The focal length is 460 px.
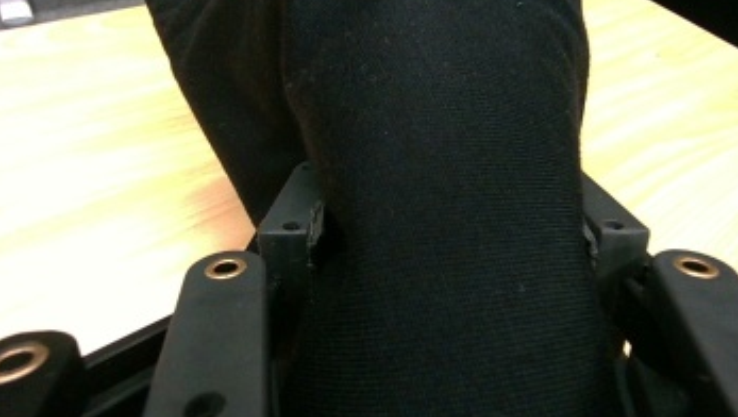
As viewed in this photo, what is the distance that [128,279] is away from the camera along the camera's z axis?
172 mm

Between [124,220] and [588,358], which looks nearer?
[588,358]

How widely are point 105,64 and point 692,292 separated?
27.5 centimetres

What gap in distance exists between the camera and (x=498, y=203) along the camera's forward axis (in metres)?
0.07

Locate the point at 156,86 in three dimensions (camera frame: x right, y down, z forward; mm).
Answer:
(-108, -63, 240)

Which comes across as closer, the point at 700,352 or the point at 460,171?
the point at 700,352

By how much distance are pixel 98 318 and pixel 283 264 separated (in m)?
0.12

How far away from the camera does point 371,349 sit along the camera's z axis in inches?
2.60

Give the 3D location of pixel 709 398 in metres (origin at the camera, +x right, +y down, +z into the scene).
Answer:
(0.037, 0.021, 0.049)

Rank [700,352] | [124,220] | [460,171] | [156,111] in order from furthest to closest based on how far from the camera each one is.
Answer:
[156,111] → [124,220] → [460,171] → [700,352]

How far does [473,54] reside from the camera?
0.08m

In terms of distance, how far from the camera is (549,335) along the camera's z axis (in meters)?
0.07

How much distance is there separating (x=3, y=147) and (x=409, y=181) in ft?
0.69

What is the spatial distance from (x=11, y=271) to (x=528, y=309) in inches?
7.18

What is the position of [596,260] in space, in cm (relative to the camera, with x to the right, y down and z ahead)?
(3.9, 0.9, 7.7)

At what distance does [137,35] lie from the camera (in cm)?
26.6

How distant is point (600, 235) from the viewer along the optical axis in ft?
0.25

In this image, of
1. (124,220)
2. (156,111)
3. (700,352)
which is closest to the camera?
(700,352)

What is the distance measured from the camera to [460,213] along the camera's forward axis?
7.1cm

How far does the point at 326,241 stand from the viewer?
0.262 feet

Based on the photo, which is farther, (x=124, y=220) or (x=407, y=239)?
(x=124, y=220)

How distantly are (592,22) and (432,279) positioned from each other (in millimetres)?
342

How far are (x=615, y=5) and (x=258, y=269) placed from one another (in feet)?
1.29
